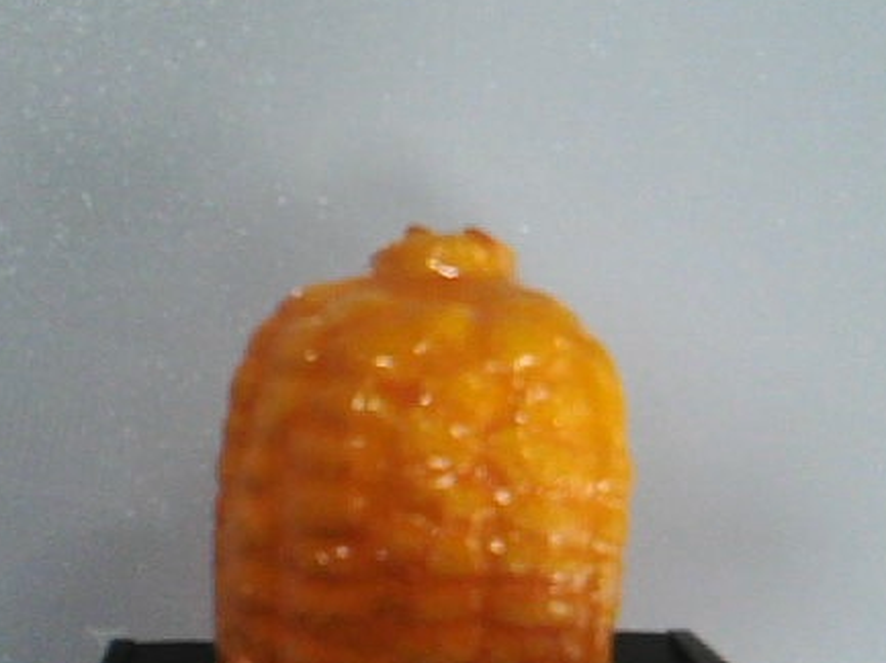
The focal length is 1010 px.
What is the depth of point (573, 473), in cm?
8.7
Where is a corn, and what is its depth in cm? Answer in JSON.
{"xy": [422, 506], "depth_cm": 8.3}
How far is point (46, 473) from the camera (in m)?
0.132
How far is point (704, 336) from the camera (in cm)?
14.1
